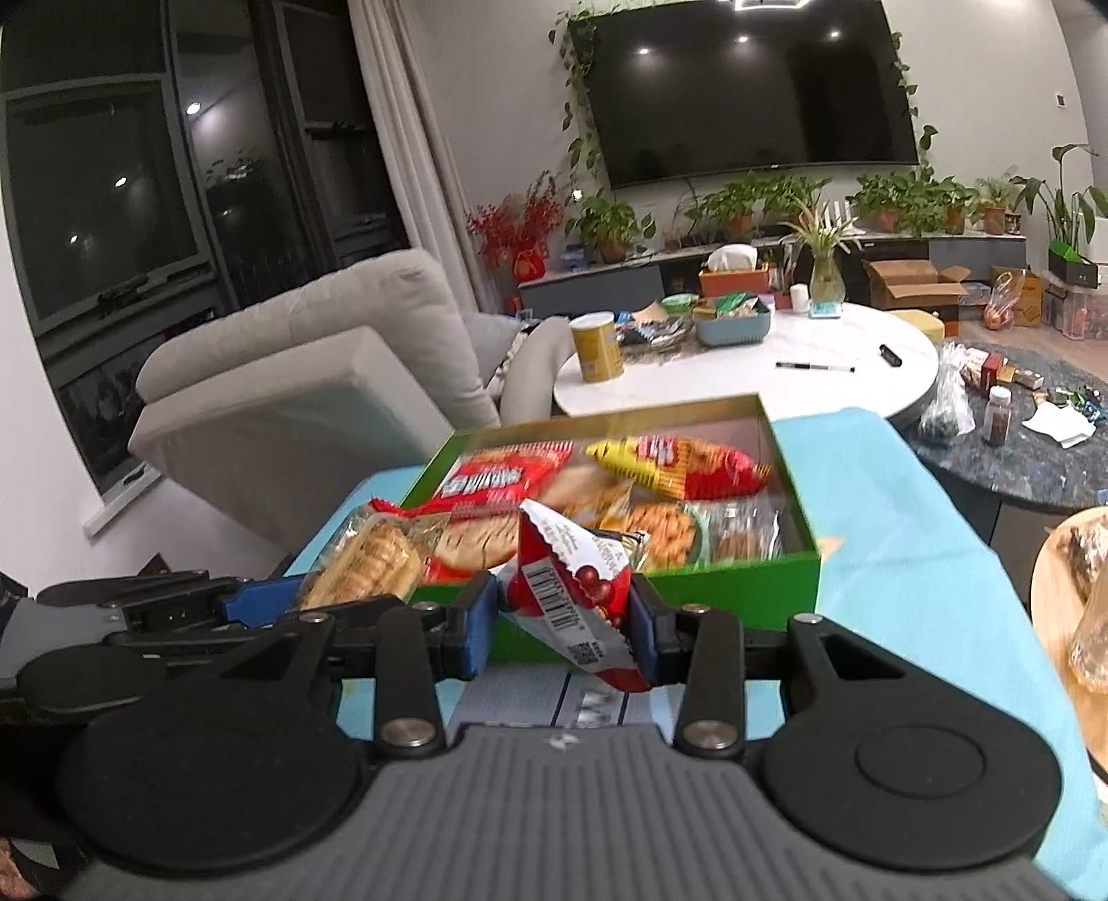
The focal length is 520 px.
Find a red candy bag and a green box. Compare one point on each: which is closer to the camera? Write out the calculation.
Red candy bag: pixel (567, 580), depth: about 11.9 cm
Green box: pixel (763, 592), depth: about 23.7 cm
Depths: 11.9 < 23.7
Answer: red candy bag
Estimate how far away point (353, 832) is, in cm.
3.8
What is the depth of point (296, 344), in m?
0.583
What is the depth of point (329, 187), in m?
1.769
